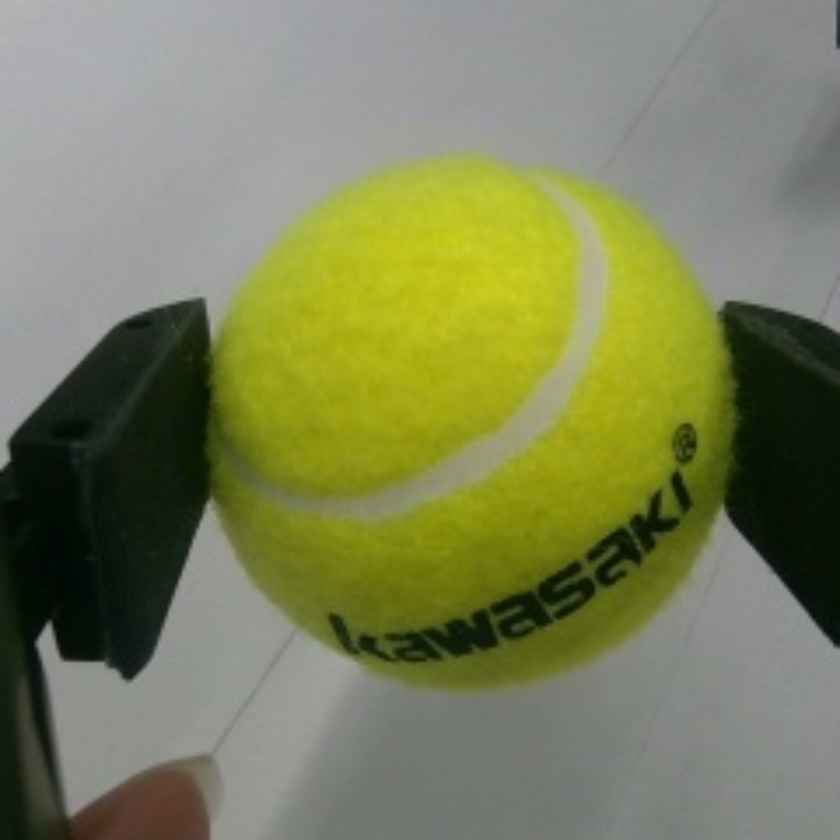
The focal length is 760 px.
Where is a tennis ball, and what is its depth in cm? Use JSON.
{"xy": [470, 428], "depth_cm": 6.3}
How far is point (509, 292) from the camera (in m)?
0.065
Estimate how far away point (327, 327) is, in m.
0.067
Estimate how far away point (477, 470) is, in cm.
6.4
